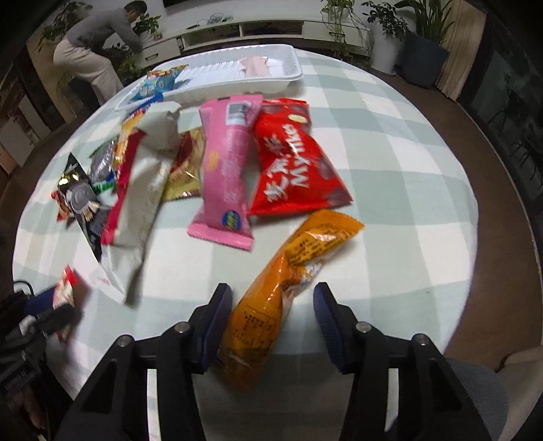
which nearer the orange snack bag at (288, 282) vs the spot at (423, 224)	the orange snack bag at (288, 282)
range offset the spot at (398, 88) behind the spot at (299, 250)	104.0 cm
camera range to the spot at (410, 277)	11.8 cm
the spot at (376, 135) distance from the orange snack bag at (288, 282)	18.6 cm
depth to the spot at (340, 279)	12.3 cm
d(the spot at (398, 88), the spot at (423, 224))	180.8 cm
